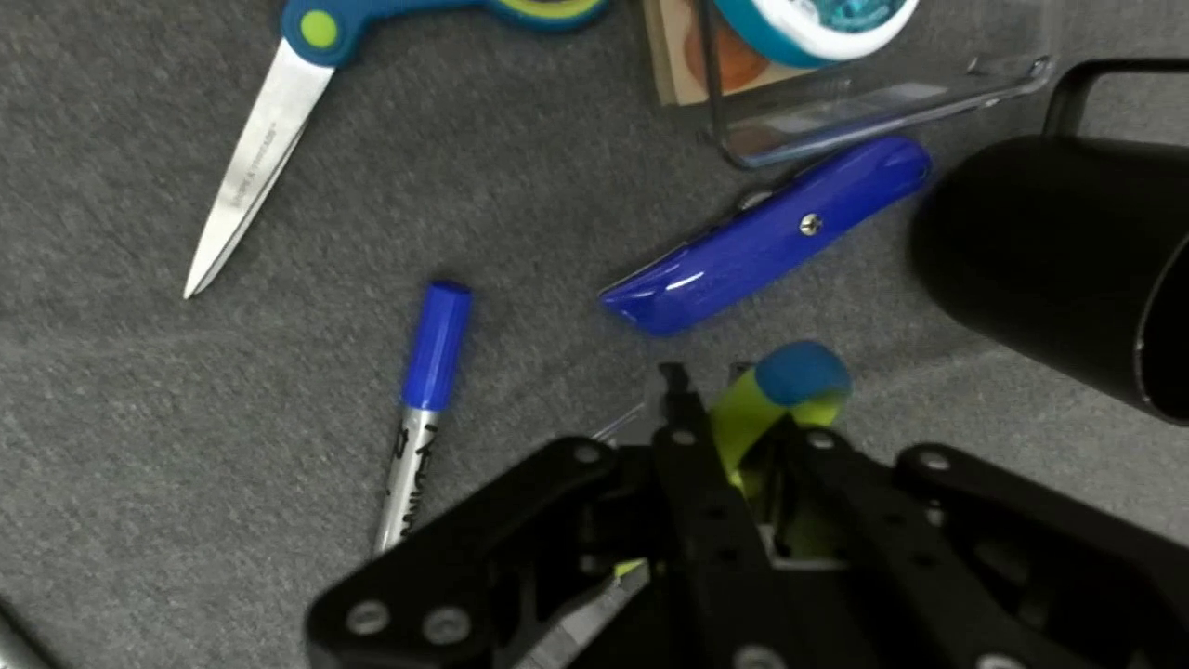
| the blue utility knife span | 13.0 cm |
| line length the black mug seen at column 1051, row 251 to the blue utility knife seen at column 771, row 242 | 9.0 cm |
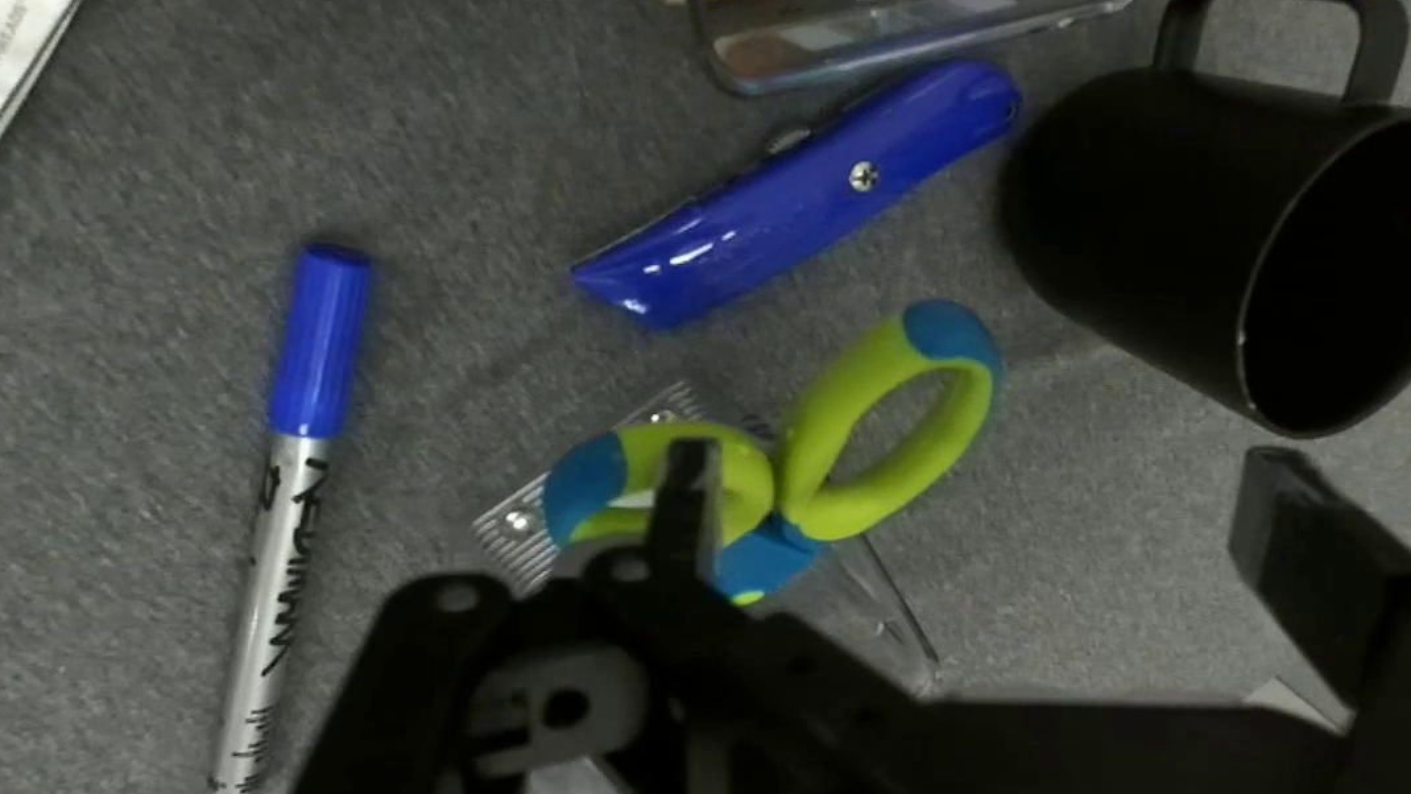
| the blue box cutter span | 13.1 cm |
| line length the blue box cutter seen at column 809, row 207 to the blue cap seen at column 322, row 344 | 12.7 cm |
